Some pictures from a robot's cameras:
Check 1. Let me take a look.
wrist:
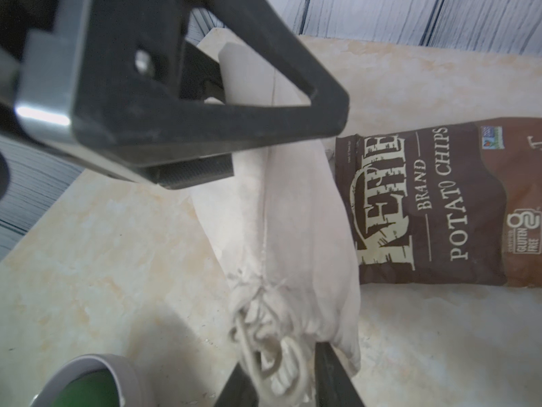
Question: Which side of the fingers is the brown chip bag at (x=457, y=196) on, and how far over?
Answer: 0.138 metres right.

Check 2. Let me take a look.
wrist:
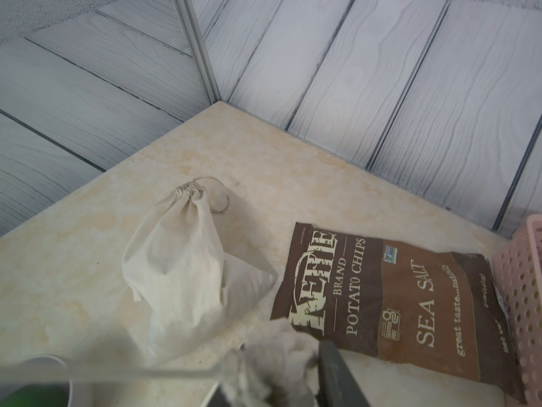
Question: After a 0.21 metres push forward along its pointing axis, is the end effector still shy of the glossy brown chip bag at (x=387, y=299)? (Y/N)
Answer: N.

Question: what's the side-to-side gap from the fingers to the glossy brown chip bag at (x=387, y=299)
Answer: 0.120 metres right.

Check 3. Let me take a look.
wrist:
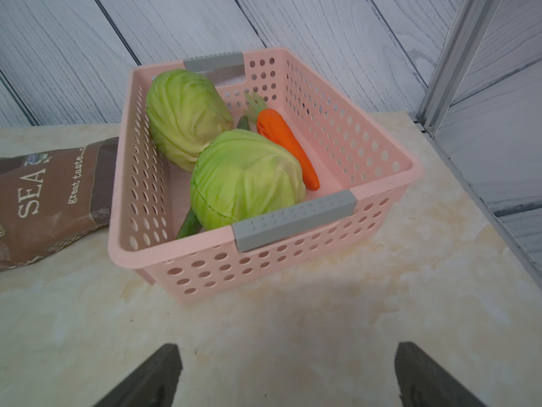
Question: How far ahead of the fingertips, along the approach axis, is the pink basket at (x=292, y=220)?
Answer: 0.055 metres.

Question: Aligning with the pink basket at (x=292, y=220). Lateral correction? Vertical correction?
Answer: 0.002 metres right and 0.027 metres up.

